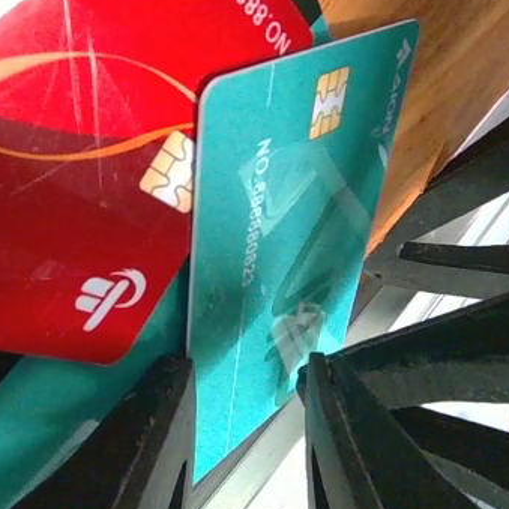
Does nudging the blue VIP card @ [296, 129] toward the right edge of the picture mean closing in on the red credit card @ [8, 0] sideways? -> no
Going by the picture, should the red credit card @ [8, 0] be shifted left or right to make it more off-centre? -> left
